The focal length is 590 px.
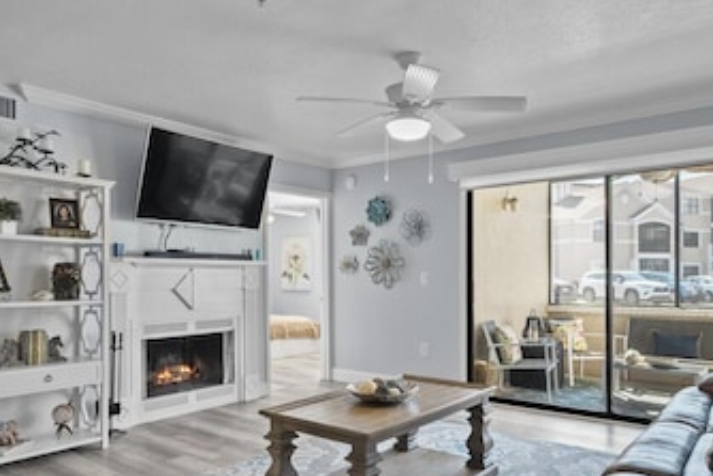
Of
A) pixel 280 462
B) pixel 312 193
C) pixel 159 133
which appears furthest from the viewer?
pixel 312 193

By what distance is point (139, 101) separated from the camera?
14.3 ft

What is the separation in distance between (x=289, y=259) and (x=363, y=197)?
440 cm

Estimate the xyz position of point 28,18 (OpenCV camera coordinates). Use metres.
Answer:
(-1.59, -1.06, 2.95)

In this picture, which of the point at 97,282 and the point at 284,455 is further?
the point at 97,282

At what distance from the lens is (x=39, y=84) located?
3.94 meters

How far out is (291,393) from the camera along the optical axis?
18.5 feet

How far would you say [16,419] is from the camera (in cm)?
378

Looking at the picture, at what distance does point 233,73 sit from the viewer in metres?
3.73

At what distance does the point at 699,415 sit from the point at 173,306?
3.76m

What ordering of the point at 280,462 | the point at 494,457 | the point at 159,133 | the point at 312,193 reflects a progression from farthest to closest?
the point at 312,193 → the point at 159,133 → the point at 494,457 → the point at 280,462

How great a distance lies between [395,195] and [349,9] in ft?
10.5

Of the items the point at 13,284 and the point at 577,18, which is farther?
the point at 13,284

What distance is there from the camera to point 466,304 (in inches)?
213

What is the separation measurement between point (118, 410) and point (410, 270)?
2.92 m

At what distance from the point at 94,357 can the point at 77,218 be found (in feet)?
3.16

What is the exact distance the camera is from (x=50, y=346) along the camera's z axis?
3.88 m

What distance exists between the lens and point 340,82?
12.7 feet

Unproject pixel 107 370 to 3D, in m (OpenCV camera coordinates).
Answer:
(-1.75, 0.94, 4.09)

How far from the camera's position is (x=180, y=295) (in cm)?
488

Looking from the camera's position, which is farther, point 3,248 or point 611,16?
point 3,248

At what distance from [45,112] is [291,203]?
214 inches

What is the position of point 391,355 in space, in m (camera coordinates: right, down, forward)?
(0.36, 1.21, 5.93)
